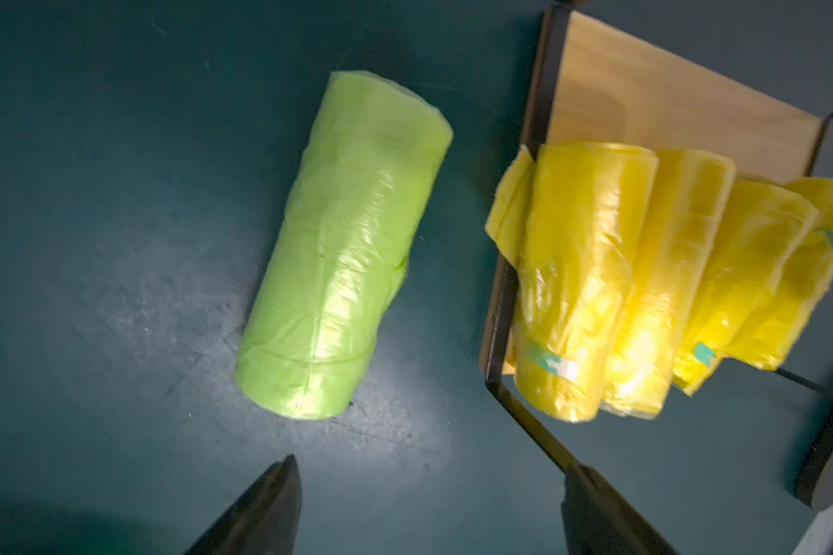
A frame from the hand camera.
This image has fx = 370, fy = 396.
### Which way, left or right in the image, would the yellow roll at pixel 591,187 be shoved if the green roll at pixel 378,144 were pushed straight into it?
Right.

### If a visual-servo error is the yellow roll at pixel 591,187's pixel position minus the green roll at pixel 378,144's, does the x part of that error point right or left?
Right.

